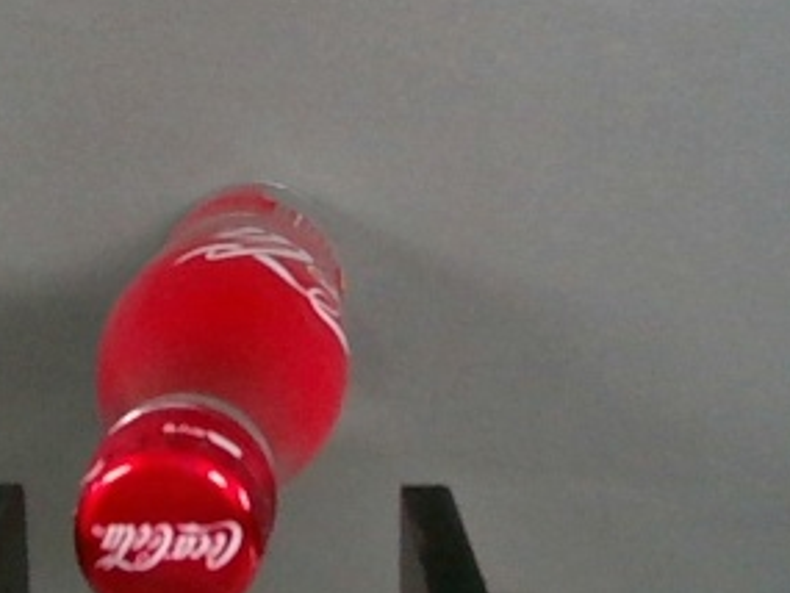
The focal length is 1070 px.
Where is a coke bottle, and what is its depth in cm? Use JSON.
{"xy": [225, 353], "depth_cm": 18.3}
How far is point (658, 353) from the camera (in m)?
0.323
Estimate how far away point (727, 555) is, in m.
0.327
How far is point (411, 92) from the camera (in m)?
0.318
